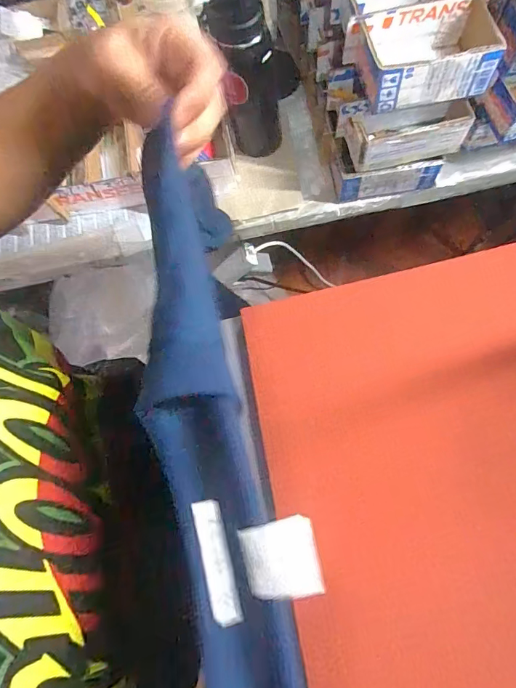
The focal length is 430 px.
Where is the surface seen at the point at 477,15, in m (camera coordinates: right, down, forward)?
(0.286, -0.427, 0.445)

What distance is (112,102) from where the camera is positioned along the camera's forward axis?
0.280 m

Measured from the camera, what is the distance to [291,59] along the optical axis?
71.9 cm

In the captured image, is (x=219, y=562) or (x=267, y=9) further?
(x=267, y=9)

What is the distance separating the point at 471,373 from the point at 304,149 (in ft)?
1.462

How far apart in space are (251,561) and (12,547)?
106 mm

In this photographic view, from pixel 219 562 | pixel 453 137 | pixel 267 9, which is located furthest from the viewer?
pixel 267 9

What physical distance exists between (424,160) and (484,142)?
0.172 meters

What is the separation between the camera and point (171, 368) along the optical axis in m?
0.207

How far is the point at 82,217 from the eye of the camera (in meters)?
0.696

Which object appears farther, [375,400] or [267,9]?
[267,9]

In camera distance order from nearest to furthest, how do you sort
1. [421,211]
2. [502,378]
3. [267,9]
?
[502,378]
[267,9]
[421,211]

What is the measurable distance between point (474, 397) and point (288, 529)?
0.330 meters

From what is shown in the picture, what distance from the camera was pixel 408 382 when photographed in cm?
46.5

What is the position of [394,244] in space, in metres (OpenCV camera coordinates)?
(0.329, -0.249, 0.945)

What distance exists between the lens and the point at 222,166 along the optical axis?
0.606 metres

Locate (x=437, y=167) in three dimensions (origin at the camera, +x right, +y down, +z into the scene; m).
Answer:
(0.268, -0.268, 0.564)

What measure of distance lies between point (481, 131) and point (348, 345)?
41.9 centimetres

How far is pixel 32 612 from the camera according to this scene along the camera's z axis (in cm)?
23.3

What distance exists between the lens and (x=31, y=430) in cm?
24.2

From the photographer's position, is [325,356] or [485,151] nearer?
[325,356]

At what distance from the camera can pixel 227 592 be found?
21.0 centimetres

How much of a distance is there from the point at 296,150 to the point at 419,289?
0.363m
